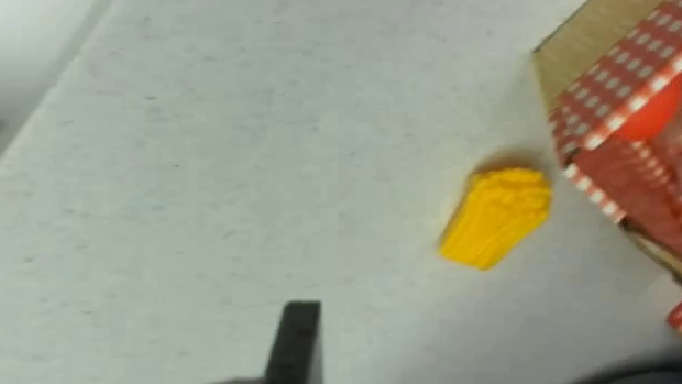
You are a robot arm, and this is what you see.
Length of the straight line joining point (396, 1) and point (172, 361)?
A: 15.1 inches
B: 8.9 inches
B
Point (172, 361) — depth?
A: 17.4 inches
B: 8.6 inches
A
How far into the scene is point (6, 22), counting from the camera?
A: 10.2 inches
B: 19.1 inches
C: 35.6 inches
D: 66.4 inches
B
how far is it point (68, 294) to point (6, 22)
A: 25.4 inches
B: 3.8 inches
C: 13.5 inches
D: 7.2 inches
D
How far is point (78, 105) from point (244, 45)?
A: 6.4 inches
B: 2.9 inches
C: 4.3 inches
B
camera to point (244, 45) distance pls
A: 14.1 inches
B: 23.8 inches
A
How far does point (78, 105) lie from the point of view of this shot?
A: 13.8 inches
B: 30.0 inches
A
